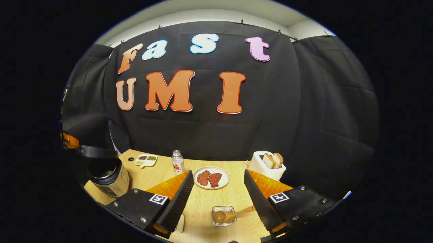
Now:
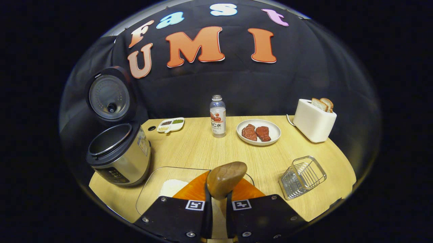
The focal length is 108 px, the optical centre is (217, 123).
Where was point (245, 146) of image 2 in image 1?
[197, 188]
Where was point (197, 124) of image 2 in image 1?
[166, 163]
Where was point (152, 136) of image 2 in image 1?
[130, 166]
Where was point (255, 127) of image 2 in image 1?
[209, 174]
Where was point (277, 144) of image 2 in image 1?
[222, 189]
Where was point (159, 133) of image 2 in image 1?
[136, 165]
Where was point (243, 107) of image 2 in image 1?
[207, 152]
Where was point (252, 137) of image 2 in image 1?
[203, 182]
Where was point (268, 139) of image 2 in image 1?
[216, 185]
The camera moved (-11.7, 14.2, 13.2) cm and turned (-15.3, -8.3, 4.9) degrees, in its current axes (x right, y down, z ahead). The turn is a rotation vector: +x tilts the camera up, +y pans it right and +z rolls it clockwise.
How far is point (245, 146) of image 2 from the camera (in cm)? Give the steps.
Same point in image 1: (197, 188)
Lens distortion: too large to triangulate
Estimated depth ≈ 39.4 cm
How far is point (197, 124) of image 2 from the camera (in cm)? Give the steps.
Same point in image 1: (166, 163)
Lens distortion: too large to triangulate
Estimated depth ≈ 60.8 cm
